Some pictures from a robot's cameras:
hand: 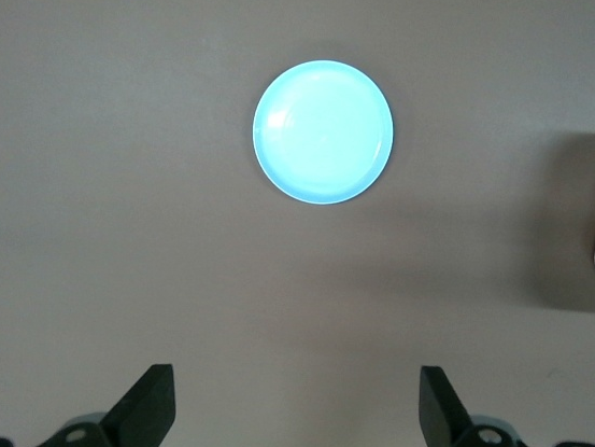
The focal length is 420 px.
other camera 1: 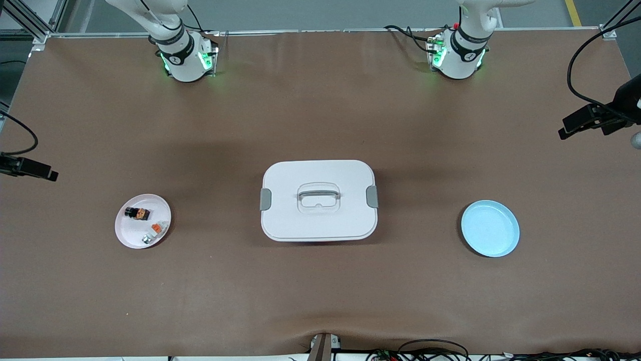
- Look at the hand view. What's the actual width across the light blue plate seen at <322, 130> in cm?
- Around 18.6 centimetres
